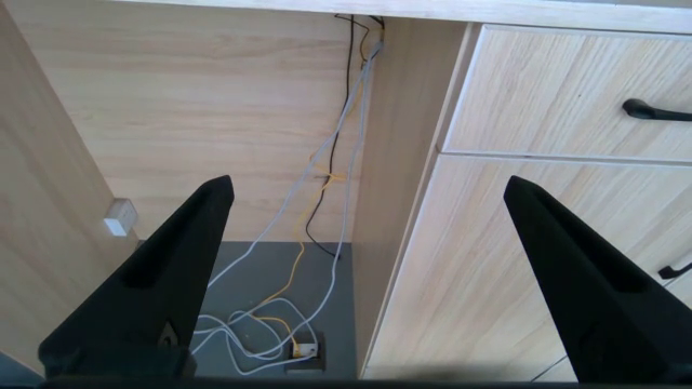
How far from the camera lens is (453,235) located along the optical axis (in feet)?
1.630

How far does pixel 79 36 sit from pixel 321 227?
799mm

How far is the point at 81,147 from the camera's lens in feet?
3.038

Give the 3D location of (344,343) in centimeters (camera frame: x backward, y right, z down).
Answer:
(-108.0, -0.1, 40.1)

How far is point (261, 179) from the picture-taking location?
1058 mm

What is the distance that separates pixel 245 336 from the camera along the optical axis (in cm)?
107.8

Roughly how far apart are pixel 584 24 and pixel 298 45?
593 millimetres

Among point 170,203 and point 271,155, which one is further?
point 170,203

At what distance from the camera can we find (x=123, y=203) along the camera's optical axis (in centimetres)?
110.1

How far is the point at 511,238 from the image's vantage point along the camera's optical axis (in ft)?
1.665

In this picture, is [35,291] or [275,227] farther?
[275,227]

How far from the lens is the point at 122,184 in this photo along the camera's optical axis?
3.522 ft

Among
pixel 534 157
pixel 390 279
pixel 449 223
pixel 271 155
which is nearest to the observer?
pixel 534 157

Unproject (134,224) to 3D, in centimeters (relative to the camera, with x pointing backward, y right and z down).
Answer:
(-116.5, -68.4, 4.7)

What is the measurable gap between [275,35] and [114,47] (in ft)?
1.159

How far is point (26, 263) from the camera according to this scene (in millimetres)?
804

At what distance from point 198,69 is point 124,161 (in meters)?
0.395

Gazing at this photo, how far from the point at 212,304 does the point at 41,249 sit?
1.521 feet

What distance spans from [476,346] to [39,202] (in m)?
1.028

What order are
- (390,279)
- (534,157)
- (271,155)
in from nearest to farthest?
(534,157) → (390,279) → (271,155)

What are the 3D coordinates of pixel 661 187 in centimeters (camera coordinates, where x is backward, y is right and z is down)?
(-45.0, 39.9, -3.0)

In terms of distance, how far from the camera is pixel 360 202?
1.011 m

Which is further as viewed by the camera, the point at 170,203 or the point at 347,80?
the point at 170,203
